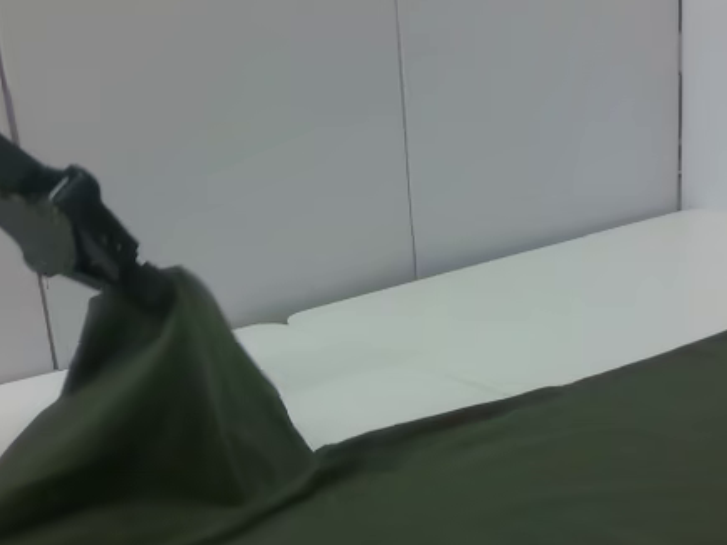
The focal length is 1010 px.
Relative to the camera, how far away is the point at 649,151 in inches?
47.70

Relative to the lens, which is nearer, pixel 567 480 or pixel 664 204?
pixel 567 480

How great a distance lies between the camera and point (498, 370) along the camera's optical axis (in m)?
0.74

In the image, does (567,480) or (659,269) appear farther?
(659,269)

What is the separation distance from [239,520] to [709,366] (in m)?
0.36

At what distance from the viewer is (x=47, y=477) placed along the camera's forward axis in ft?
1.69

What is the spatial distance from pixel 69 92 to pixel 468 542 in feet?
1.77

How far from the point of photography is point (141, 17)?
34.03 inches

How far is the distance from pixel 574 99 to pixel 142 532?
0.79 m

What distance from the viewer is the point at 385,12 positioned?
3.273 feet

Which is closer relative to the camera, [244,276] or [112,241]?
[112,241]

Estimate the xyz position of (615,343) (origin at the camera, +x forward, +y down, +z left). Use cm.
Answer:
(77.7, 5.4, -19.1)

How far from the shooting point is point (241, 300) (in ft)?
3.12

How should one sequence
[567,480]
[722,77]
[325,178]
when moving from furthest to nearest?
[722,77] > [325,178] > [567,480]

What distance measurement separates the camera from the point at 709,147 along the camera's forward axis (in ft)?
3.95

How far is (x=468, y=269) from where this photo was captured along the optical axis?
1.07 meters

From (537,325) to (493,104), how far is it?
0.33 metres

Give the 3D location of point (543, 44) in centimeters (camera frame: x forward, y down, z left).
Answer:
(111.0, -24.3, -19.2)

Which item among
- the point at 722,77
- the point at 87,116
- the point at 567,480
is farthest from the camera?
the point at 722,77

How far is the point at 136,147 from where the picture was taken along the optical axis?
87.7cm

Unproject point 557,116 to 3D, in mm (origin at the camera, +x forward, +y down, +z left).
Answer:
(1133, -171, -212)

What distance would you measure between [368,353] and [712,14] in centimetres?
63.1

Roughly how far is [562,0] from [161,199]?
1.646 feet
